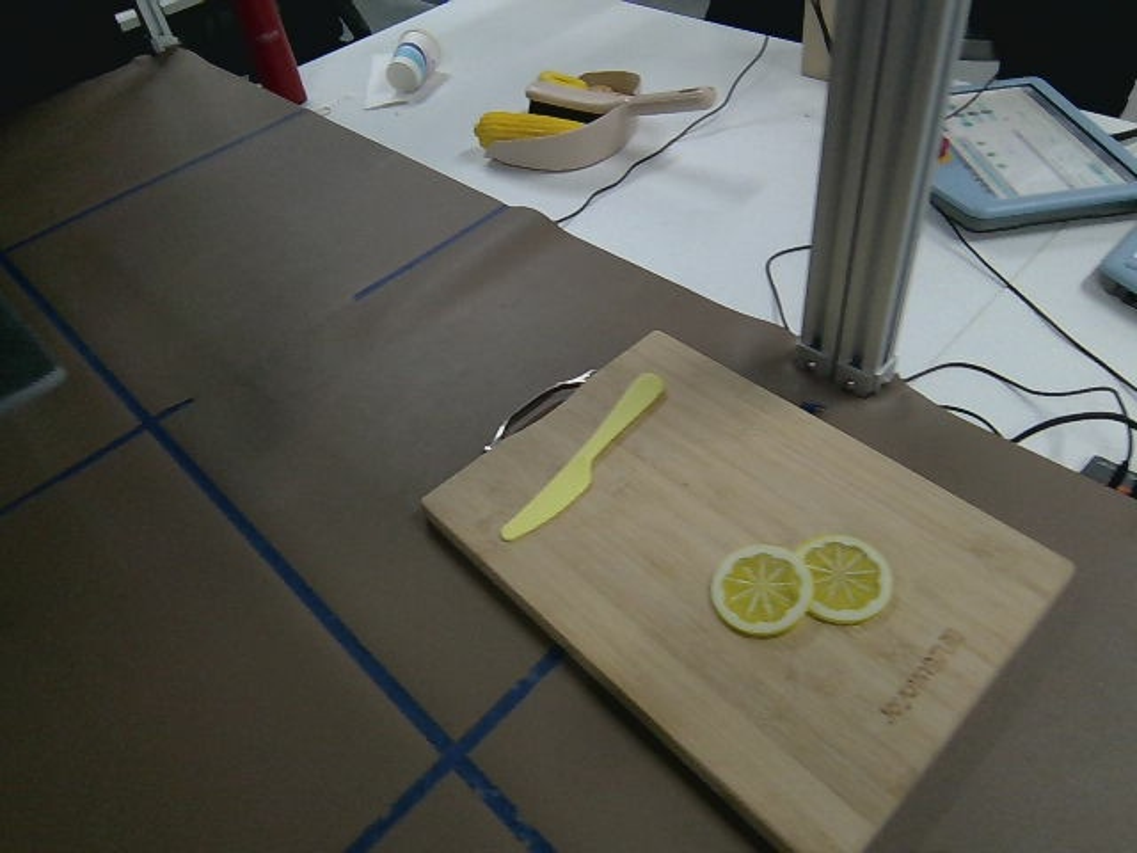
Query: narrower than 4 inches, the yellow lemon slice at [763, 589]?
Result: yes
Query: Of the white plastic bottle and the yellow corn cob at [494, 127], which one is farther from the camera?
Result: The white plastic bottle, it's more distant.
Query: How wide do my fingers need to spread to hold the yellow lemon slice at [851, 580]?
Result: 1.7 inches or so.
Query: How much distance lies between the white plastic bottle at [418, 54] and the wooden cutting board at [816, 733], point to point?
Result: Roughly 46.9 inches in a straight line.
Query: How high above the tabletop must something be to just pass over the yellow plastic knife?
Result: It reaches 0.8 inches.
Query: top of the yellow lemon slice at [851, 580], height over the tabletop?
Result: It reaches 0.7 inches.
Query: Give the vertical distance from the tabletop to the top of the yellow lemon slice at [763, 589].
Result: Its top is 0.9 inches up.
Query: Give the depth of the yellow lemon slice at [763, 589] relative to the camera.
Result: Roughly 18.8 inches.
